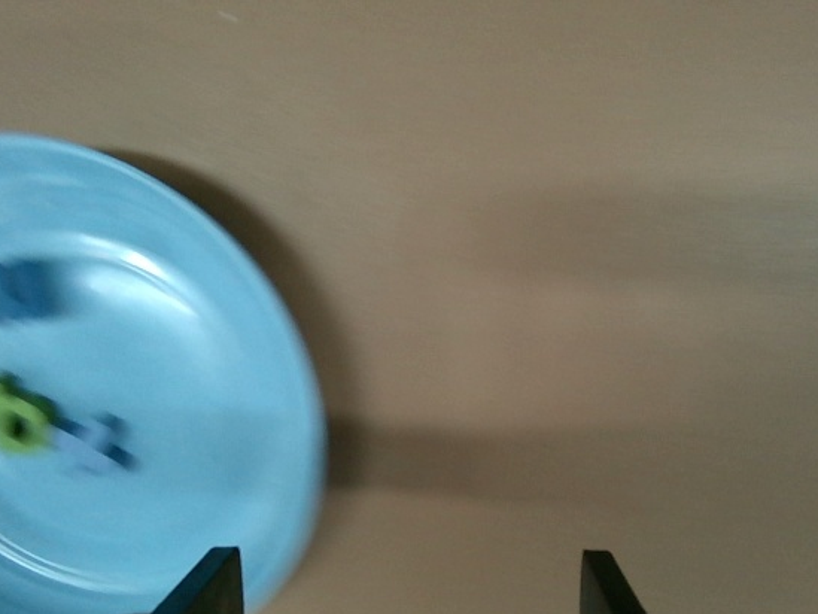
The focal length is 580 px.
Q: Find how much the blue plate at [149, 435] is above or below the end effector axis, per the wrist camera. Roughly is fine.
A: 27 millimeters up relative to the gripper axis.
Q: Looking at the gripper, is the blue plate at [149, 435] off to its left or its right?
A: The answer is left.
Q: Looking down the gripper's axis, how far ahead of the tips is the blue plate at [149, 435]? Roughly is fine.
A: About 69 millimeters along the axis.
